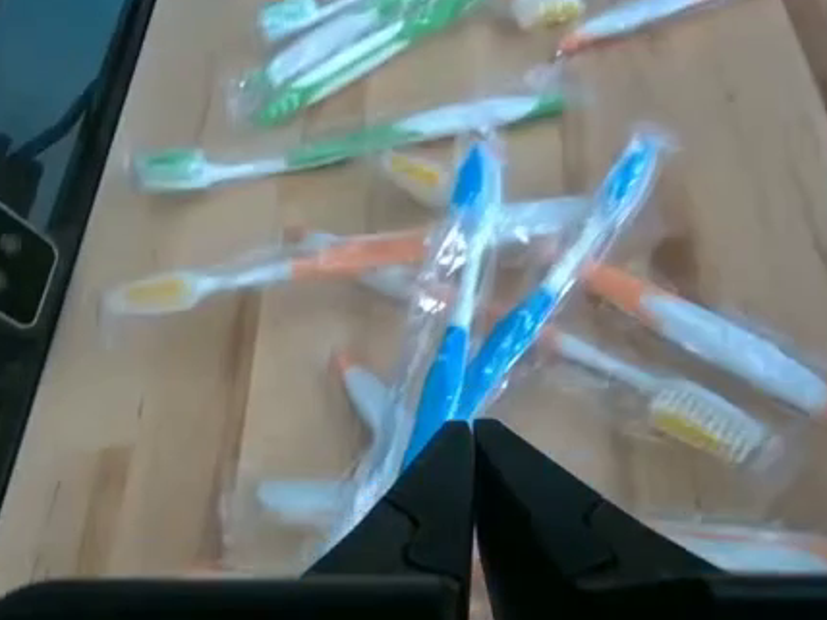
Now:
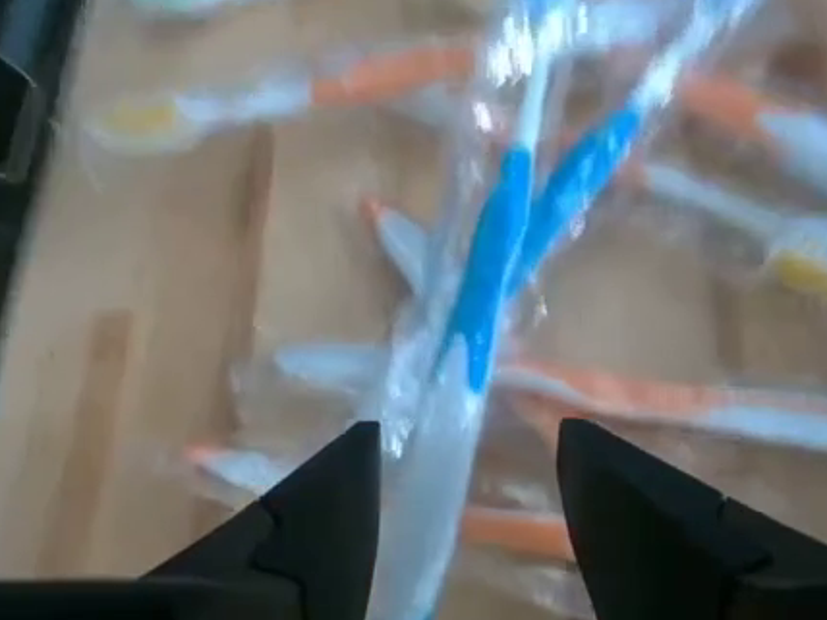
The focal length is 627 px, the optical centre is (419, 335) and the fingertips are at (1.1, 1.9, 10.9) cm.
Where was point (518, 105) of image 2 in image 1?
[457, 289]
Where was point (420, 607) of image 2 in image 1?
out of view
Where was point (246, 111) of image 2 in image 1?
[238, 282]
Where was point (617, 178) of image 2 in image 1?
[535, 345]
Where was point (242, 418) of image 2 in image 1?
[228, 542]
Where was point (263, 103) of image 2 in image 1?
[253, 277]
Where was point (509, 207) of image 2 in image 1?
[449, 366]
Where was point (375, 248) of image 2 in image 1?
[343, 397]
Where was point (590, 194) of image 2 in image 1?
[514, 356]
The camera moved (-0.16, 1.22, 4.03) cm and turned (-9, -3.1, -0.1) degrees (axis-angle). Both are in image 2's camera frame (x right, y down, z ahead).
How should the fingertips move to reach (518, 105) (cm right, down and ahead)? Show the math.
Match in image 1: (457, 289)
Lens distortion: small
With the camera's turn undone = (457, 289) rotated by (9, 3.1, 0.1) degrees = (493, 188)
Disparity in y = 188 - 105 = 83 px
Pixels from centre = 188 - 335 = -147 px
Depth = (focal length × move down - pixels from centre × move ahead) / disparity = (627 × 1.22 - (-147) × 4.03) / 83 = (764.94 - (-592.41)) / 83 = 1357.35 / 83 = 16.4 cm
Right of the camera = (x - centre x) × depth / focal length = (518 - 419) × 16.4 / 627 = 2.6 cm
Down from the camera = (y - centre y) × depth / focal length = (105 - 335) × 16.4 / 627 = -6.0 cm
Offset = (right, down, depth) - fingertips = (2.6, -6.0, 16.4) - (1.1, 1.9, 10.9) = (1.5, -7.9, 5.5) cm
Between the fingers? no
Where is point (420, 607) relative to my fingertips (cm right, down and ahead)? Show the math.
Match in image 1: out of view, so can't triangulate
Depth ≈ 12.0 cm
Right of the camera = (x - centre x) × depth / focal length = (420 - 419) × 12.0 / 627 = 0.0 cm
Down from the camera = (y - centre y) × depth / focal length = (607 - 335) × 12.0 / 627 = 5.2 cm
Offset = (right, down, depth) - fingertips = (0.0, 5.2, 12.0) - (1.1, 1.9, 10.9) = (-1.1, 3.3, 1.1) cm
Between the fingers? no
